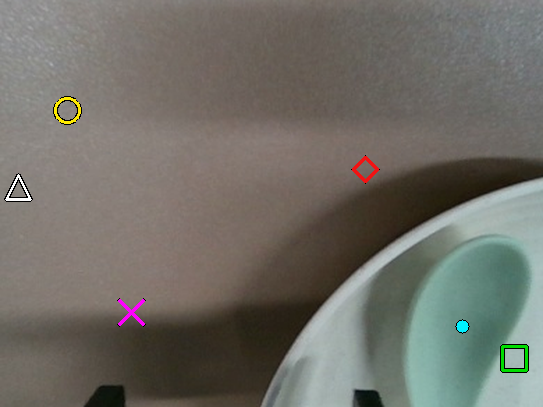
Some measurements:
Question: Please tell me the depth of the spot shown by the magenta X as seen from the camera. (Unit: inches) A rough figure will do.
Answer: 7 inches

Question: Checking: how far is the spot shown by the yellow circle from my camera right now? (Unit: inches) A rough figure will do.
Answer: 6 inches

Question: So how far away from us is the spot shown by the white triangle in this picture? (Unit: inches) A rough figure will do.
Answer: 6 inches

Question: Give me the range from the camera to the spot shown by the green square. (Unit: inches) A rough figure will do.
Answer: 7 inches

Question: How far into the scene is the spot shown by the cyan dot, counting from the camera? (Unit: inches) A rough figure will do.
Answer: 7 inches

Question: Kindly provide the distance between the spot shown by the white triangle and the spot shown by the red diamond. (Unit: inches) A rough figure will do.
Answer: 4 inches

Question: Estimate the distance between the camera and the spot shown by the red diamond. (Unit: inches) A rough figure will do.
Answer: 6 inches

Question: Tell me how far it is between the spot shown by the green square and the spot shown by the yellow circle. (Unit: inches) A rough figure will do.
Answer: 7 inches

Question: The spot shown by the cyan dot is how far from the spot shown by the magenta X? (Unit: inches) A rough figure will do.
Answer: 4 inches

